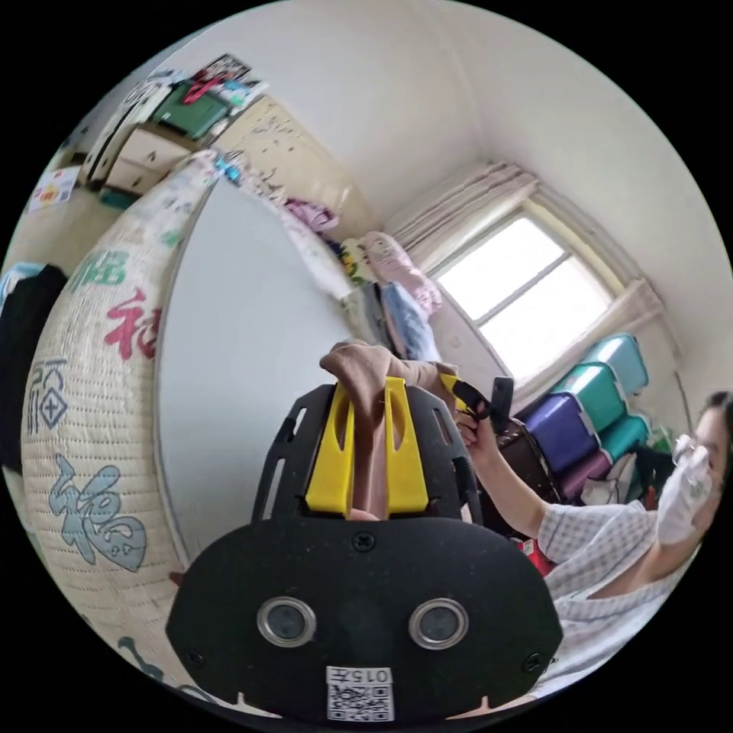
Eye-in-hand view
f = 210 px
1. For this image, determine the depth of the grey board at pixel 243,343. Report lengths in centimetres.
It's 29.4 centimetres away.
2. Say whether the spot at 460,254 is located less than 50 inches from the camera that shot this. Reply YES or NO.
NO
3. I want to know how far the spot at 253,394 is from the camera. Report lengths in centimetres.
25.7 centimetres.
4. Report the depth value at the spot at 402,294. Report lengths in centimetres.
Approximately 84.7 centimetres.
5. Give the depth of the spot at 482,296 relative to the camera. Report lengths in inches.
Estimated at 81.4 inches.
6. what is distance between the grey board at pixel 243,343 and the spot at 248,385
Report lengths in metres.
Straight line: 0.077 metres.
